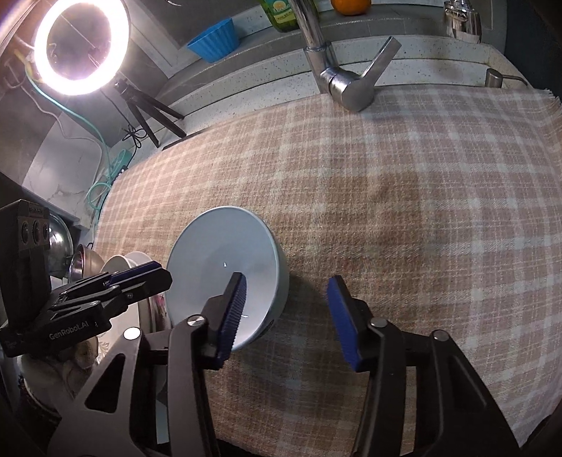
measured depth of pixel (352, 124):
21 centimeters
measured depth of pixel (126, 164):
53 centimeters
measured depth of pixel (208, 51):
32 centimeters
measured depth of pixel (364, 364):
6 centimeters
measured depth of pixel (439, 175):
16 centimeters
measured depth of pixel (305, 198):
20 centimeters
